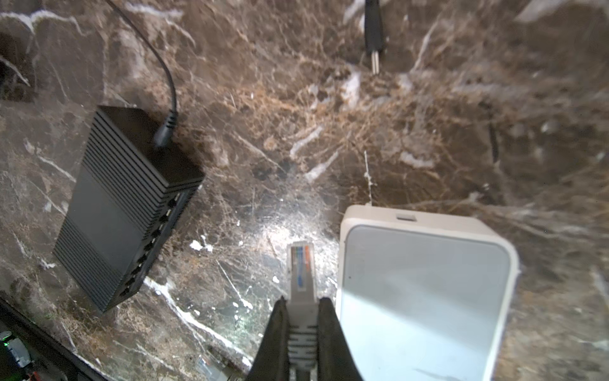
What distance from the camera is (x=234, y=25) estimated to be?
121 millimetres

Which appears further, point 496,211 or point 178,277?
point 178,277

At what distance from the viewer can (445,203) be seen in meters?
0.106

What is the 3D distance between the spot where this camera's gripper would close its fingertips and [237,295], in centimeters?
8.5

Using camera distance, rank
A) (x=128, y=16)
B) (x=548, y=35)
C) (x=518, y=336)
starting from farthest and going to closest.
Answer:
(x=128, y=16) → (x=518, y=336) → (x=548, y=35)

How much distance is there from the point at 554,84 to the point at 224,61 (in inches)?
6.21

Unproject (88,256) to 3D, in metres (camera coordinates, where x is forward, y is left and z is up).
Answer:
(0.163, 0.165, -0.049)

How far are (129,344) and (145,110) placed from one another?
0.222 meters

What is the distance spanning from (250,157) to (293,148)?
0.095 ft

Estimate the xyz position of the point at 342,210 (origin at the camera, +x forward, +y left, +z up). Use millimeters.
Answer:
(122, -21, -12)

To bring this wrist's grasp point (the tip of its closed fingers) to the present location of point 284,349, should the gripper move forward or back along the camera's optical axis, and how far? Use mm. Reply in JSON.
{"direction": "back", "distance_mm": 26}

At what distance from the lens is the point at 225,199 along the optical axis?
146 millimetres

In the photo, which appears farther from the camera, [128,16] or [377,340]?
[128,16]

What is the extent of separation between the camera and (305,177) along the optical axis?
0.125 meters

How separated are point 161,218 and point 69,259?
0.338 feet

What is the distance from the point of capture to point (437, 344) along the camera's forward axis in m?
0.098

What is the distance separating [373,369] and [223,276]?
0.365 ft

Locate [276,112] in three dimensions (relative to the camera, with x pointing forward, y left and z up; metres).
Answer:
(0.123, 0.016, 0.041)

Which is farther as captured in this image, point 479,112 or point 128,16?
point 128,16

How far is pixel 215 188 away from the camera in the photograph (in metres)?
0.147

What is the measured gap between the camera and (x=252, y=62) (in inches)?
4.80

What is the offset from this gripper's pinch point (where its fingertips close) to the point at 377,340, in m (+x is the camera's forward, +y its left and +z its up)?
(0.012, -0.037, -0.020)

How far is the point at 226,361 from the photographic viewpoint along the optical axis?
177 mm

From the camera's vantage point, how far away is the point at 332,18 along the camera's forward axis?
105 millimetres

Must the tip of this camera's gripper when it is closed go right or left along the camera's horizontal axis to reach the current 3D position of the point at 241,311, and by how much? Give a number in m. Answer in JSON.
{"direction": "left", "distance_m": 0.047}

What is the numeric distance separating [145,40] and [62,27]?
8.4 cm

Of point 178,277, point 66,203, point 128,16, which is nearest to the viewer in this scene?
point 128,16
